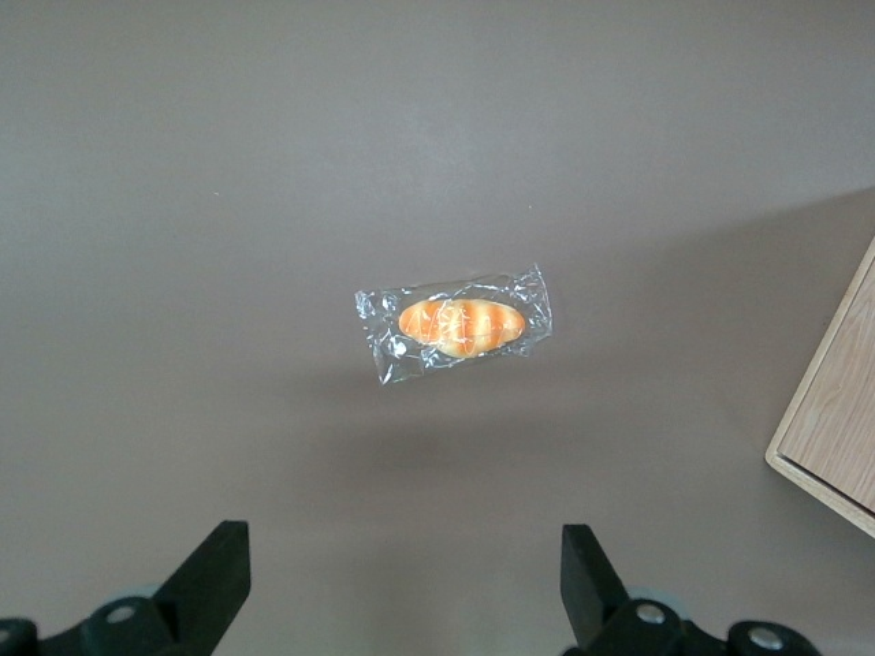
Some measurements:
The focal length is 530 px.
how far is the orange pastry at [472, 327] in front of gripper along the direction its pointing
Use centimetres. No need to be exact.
approximately 38 centimetres

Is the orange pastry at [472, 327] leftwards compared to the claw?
no

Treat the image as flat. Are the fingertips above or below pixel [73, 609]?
above

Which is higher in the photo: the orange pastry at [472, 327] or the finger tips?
the orange pastry at [472, 327]

